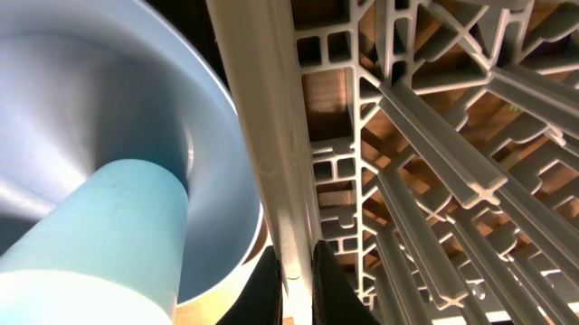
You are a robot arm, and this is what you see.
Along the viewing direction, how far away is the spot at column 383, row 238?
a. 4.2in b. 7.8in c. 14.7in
b. 7.8in

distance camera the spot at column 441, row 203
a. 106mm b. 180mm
b. 180mm

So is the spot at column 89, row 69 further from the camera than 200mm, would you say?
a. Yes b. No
b. No

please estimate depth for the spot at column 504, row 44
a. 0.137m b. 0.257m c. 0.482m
a. 0.137m

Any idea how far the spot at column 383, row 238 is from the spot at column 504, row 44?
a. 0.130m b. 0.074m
a. 0.130m

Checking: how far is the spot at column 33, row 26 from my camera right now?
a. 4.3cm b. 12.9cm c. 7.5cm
b. 12.9cm

